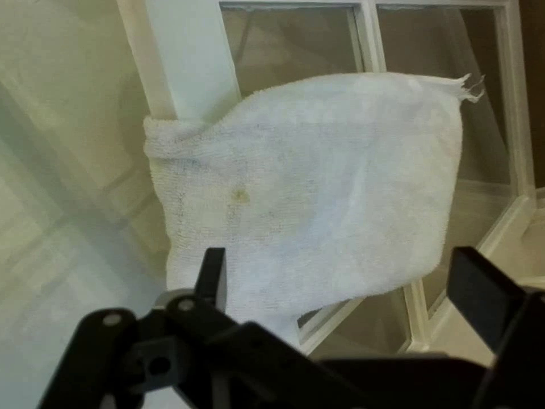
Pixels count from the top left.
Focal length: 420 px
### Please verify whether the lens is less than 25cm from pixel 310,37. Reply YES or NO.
NO

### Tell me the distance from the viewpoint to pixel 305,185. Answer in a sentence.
Looking through the camera, pixel 305,185 is about 25.4cm away.

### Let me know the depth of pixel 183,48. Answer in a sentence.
The range from the camera to pixel 183,48 is 24.1cm.

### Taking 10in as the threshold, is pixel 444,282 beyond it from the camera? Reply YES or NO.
YES

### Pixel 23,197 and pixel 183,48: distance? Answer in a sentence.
A straight line from pixel 23,197 to pixel 183,48 would be 15.5cm long.

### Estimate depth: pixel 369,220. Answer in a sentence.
The camera is separated from pixel 369,220 by 29.6cm.

